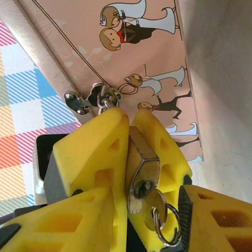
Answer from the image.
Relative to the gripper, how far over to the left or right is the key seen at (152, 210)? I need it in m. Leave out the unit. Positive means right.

0.003

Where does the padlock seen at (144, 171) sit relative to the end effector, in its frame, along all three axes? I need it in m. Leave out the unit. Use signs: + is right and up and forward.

-0.001, 0.010, 0.004

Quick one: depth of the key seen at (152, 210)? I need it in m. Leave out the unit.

0.097

